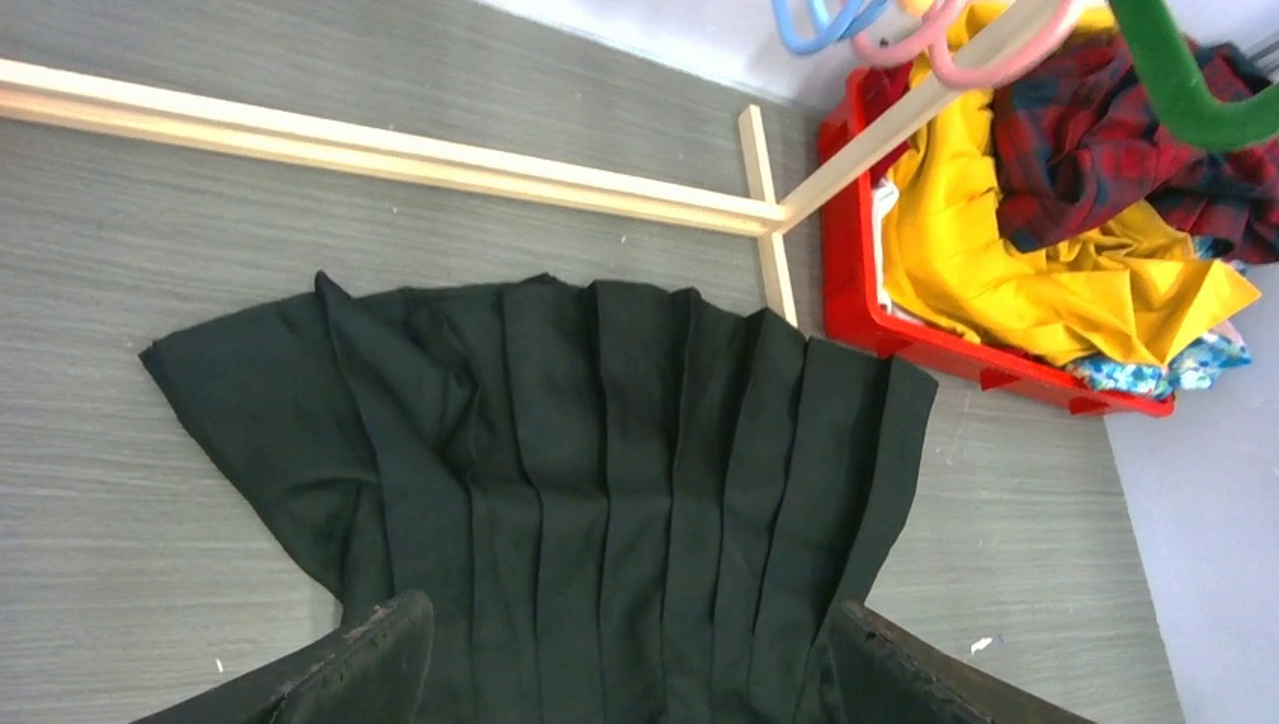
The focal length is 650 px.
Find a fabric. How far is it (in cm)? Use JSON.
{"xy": [561, 453], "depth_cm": 43.9}
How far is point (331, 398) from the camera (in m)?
0.376
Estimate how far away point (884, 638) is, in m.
0.089
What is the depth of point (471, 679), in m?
0.383
